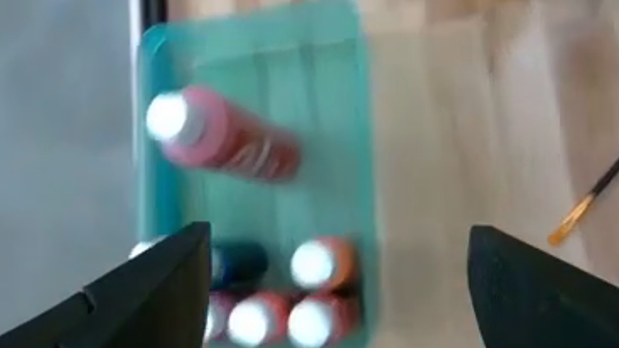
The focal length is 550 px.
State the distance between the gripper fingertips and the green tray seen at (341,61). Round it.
14 in
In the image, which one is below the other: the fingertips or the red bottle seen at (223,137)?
the fingertips
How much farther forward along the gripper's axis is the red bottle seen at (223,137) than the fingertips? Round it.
9 in
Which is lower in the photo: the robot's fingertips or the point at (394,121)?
the robot's fingertips
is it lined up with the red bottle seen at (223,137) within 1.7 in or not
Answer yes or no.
no
